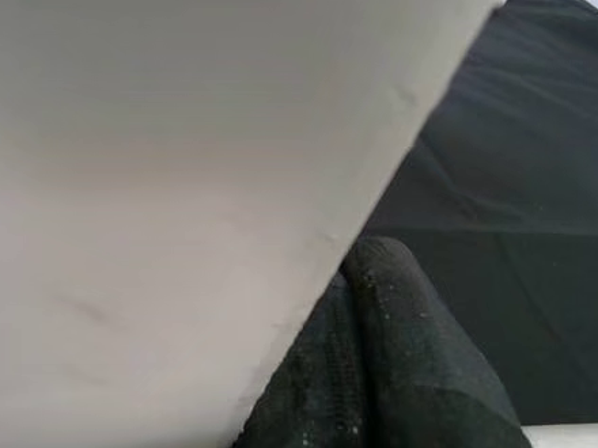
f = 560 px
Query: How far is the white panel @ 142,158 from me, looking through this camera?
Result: 2.6 inches
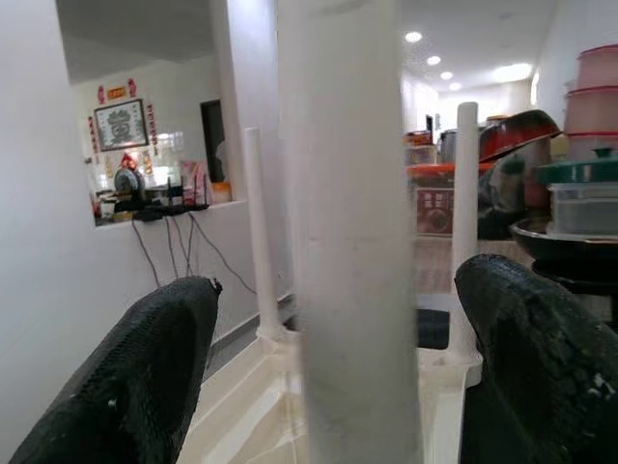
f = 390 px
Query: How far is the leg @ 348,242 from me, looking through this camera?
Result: 3.6 inches
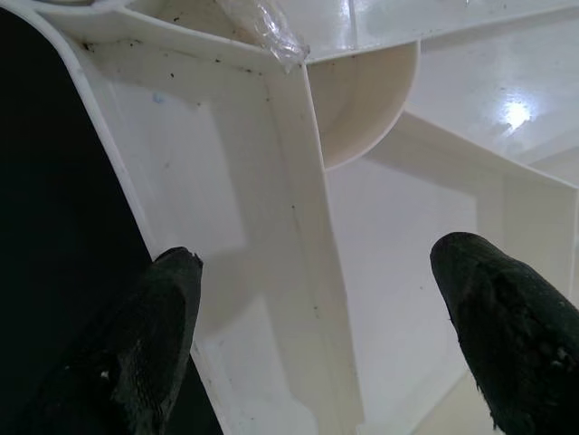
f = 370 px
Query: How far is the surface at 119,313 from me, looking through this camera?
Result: 2.7 inches
